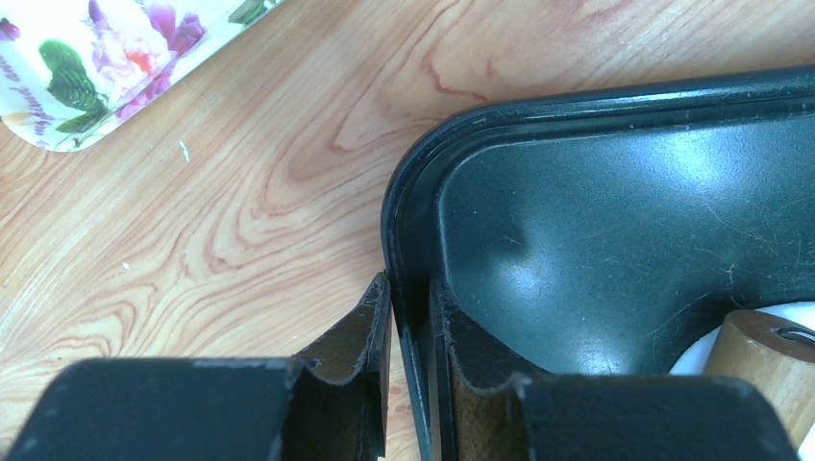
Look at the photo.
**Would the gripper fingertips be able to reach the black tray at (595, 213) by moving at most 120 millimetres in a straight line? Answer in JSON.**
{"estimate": true}

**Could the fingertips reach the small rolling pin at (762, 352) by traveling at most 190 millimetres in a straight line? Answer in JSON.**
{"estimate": true}

